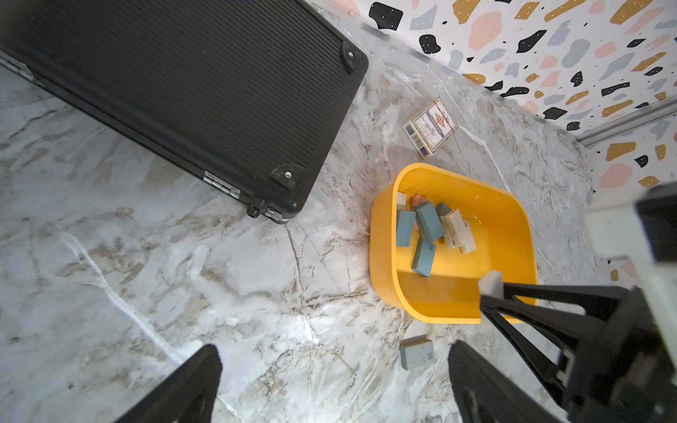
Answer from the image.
Under 52 cm from my fingertips to the black case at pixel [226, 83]? Write 1 for yes and 0 for no. 1
From the wrist camera view, how far is the grey eraser at pixel [417, 354] from the fingertips (cm)? about 24.2 cm
